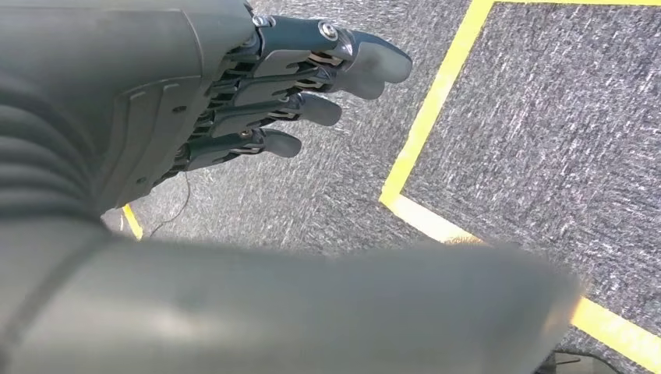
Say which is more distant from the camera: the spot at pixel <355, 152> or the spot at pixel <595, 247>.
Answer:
the spot at pixel <355, 152>
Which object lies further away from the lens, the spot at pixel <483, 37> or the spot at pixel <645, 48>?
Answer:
the spot at pixel <483, 37>
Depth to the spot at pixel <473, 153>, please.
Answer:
583 mm
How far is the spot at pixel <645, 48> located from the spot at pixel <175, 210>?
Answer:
1271 mm
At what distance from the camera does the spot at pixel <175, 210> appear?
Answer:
1206 mm
